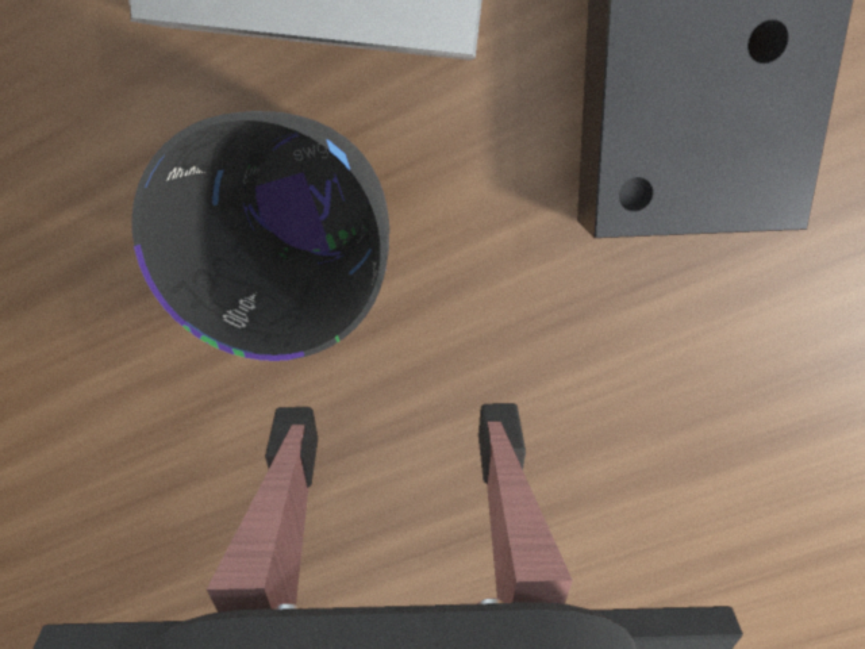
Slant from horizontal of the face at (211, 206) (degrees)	79°
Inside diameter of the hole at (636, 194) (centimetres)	0.9 centimeters
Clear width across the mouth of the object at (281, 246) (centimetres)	5.1 centimeters
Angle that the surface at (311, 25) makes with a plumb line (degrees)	90°
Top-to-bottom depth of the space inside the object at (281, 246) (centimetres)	5.7 centimeters
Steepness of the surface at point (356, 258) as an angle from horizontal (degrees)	77°
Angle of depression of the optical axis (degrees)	67°
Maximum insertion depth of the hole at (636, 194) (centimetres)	0.7 centimeters
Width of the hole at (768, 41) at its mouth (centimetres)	1.0 centimeters
